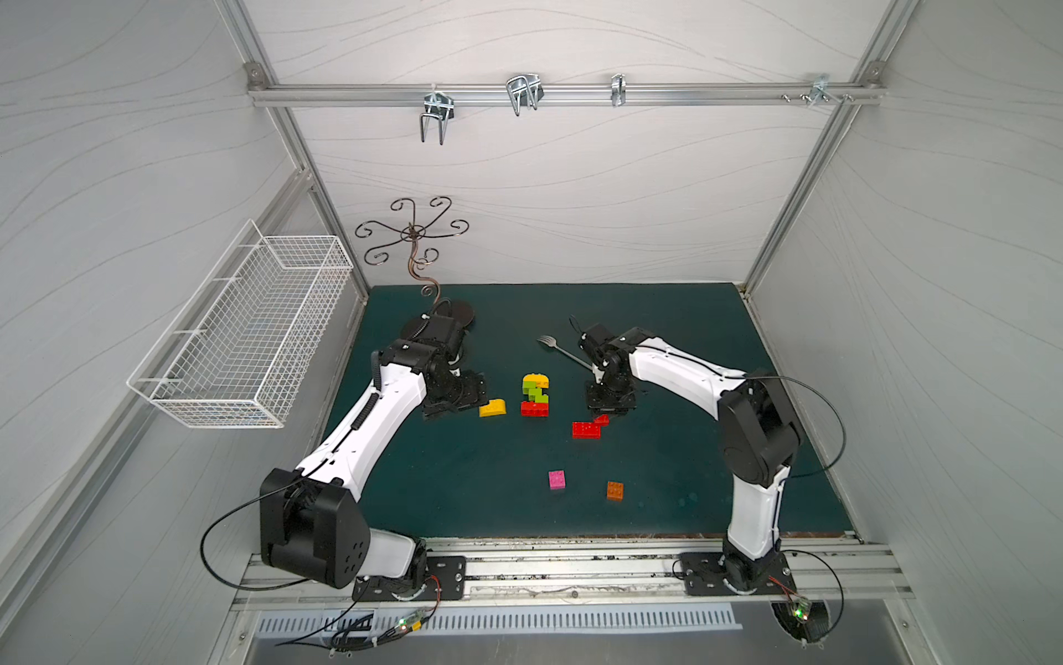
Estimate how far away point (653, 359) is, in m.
0.636
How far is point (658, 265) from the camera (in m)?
1.210
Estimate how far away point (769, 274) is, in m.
1.200
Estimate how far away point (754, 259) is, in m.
1.205
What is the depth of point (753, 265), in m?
1.213
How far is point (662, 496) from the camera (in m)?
0.851
